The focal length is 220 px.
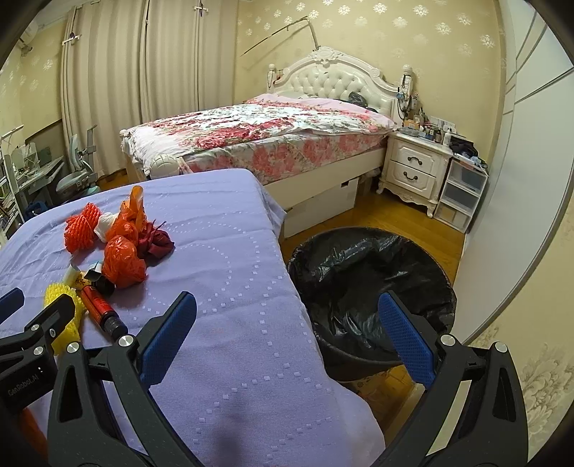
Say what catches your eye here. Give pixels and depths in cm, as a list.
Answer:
- bed [258,136]: 78.8 cm
- black-lined bin [373,283]: 38.9 cm
- white nightstand [416,168]: 143.7 cm

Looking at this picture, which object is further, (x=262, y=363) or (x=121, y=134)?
(x=121, y=134)

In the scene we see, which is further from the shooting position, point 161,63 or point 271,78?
point 271,78

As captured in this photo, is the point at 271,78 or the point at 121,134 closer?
the point at 121,134

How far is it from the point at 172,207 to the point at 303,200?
0.884 metres

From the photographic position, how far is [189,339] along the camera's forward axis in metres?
0.149

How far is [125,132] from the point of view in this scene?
142.3cm

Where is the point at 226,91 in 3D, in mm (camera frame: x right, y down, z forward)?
(-894, -2052, 2688)

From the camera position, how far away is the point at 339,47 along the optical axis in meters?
1.704

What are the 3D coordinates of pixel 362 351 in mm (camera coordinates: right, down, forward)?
(118, 189, 299)

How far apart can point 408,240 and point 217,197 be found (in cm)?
34.7

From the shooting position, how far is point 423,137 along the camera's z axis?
4.732 ft

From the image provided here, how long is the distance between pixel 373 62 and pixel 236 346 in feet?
7.923

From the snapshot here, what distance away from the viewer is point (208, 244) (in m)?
0.243

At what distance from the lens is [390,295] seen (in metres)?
0.101

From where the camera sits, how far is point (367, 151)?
1.384m

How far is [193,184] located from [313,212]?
97.5cm

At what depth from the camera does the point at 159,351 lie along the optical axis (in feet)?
0.222
